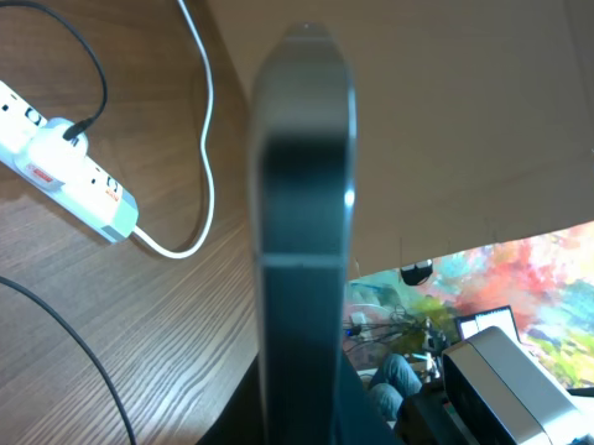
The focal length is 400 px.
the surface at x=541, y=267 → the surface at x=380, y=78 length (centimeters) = 192.0
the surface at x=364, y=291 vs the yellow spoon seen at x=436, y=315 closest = Not visible
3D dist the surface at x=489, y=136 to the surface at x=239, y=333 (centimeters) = 63.4
